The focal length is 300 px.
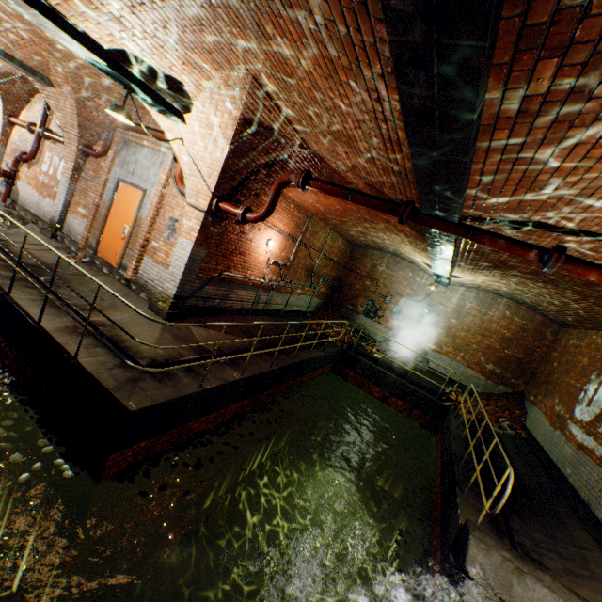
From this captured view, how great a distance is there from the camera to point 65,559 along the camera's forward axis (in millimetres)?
4633

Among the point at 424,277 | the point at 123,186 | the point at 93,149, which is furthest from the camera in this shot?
the point at 424,277

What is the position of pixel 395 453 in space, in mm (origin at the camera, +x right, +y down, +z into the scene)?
(3801, 6145, 12102)

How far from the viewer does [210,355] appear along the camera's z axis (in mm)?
6738

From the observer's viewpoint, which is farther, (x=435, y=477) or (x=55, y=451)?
(x=435, y=477)

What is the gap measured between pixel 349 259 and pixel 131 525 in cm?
1319

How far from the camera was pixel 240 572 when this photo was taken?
7.68 meters

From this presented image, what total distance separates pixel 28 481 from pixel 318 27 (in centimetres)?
766

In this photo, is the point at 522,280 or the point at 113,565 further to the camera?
the point at 522,280

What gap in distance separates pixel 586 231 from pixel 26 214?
14257mm

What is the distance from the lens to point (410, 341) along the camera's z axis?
14008 millimetres

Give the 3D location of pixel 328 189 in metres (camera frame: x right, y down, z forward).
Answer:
(0.49, -1.98, 5.36)

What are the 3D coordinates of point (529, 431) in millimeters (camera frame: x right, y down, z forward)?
(7537, 4304, 9945)

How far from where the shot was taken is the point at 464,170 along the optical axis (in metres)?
2.89

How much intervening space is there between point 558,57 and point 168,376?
6.01 m

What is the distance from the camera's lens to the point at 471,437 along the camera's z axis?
30.0ft

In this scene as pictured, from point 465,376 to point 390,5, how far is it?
14.3m

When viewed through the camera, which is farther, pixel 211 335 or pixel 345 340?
pixel 345 340

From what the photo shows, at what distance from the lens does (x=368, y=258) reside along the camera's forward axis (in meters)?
15.2

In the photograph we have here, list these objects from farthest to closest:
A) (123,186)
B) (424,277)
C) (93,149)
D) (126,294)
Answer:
1. (424,277)
2. (93,149)
3. (123,186)
4. (126,294)

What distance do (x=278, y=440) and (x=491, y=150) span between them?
11190 millimetres

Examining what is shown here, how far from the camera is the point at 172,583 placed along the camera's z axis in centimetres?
659

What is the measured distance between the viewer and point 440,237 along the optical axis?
5641 mm
